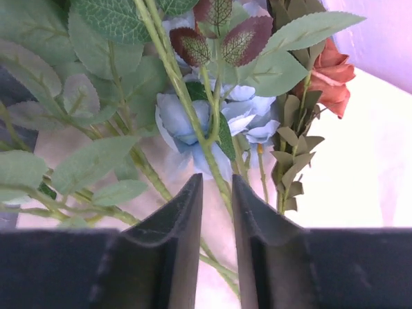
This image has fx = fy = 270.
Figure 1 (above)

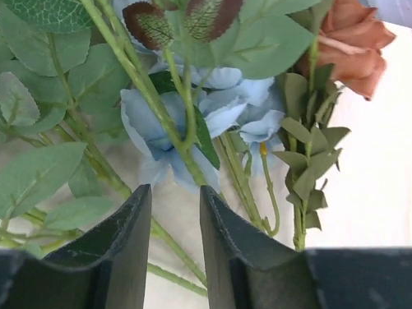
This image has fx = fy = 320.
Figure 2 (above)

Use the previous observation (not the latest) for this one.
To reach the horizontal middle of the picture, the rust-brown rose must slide left.
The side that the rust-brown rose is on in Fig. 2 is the right.
